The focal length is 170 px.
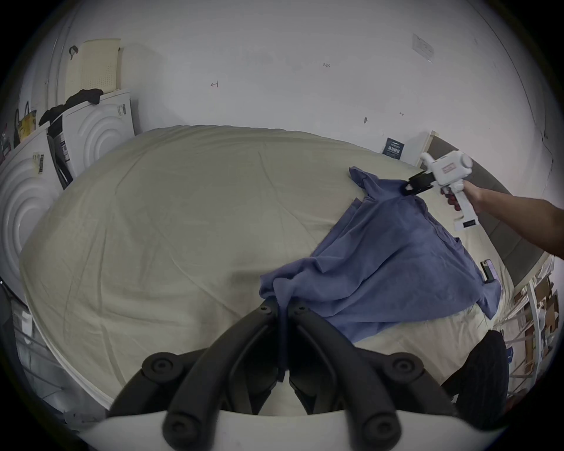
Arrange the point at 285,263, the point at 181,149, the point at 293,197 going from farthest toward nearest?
the point at 181,149
the point at 293,197
the point at 285,263

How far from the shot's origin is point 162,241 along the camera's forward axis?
22.4 cm

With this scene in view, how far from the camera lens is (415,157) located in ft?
3.321

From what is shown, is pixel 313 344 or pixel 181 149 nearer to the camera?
pixel 313 344

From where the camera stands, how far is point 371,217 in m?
0.324

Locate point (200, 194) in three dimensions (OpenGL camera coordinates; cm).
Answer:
(-17.1, 6.7, -32.1)

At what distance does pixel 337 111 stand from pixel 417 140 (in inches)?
28.52

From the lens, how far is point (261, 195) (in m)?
0.343

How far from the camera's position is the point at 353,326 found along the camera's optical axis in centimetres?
17.1

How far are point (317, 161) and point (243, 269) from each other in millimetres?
455

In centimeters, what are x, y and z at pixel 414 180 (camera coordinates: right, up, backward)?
(38.7, 13.4, -37.7)

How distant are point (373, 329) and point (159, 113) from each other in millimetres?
1459

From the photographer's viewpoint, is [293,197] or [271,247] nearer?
[271,247]

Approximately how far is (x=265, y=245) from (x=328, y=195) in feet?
0.708

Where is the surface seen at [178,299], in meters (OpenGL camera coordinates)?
(-0.130, -0.092, -0.169)

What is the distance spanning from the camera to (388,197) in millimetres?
402

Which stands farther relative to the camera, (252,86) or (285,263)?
(252,86)

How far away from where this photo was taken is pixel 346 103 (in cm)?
81.3

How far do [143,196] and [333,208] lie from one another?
1.418 ft

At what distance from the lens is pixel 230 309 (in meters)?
0.176

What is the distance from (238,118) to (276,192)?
826 mm

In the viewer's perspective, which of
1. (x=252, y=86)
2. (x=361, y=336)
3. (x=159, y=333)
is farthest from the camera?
(x=252, y=86)

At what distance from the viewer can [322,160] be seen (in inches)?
21.80
